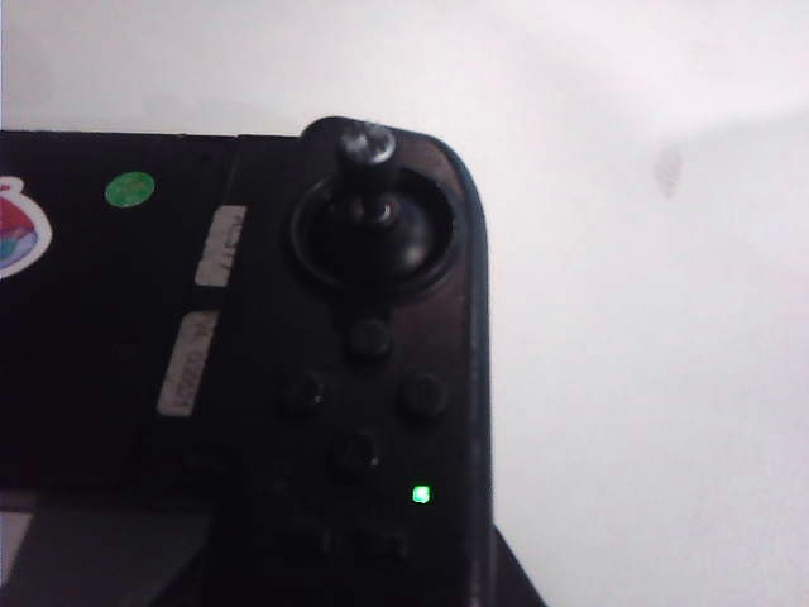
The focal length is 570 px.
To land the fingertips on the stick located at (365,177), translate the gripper two millimetres right, fifty-three millimetres up and nineteen millimetres forward.
